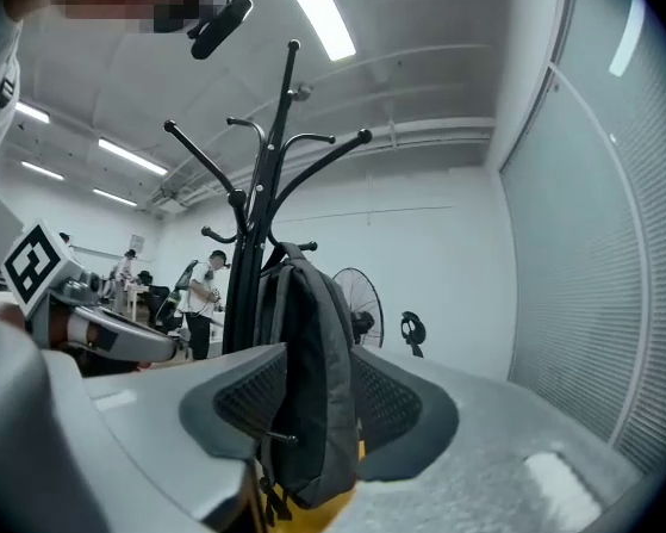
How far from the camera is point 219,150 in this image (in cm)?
214.7

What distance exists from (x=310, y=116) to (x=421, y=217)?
1.700m

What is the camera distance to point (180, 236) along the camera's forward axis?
3383mm

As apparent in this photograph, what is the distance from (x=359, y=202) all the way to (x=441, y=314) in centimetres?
144.0

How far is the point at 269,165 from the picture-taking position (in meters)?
0.299

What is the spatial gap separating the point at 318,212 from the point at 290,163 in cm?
69.3

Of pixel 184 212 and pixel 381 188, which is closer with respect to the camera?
pixel 381 188

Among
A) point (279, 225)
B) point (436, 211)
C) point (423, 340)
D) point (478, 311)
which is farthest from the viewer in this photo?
point (279, 225)

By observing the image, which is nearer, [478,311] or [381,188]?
[478,311]

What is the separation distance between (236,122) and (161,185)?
14.168ft

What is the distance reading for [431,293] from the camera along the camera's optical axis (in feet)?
5.066

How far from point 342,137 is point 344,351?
1.911 meters

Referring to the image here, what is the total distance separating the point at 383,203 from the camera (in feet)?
6.205

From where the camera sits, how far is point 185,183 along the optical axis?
107.83 inches

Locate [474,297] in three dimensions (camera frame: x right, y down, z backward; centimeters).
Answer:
(123.7, 27.4, -136.2)

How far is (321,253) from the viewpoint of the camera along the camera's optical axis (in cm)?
207.5

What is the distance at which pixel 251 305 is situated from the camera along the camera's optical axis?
26.5cm

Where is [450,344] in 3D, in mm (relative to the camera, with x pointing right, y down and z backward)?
(1039, 678, -1384)

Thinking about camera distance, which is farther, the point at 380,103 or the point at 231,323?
the point at 380,103

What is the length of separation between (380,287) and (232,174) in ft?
8.588

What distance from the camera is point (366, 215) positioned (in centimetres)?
194.2

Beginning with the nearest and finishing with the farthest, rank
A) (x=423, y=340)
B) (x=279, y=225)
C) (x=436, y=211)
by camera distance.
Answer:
1. (x=423, y=340)
2. (x=436, y=211)
3. (x=279, y=225)

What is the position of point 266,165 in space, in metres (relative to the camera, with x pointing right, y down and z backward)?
(-0.123, -0.190, -0.296)
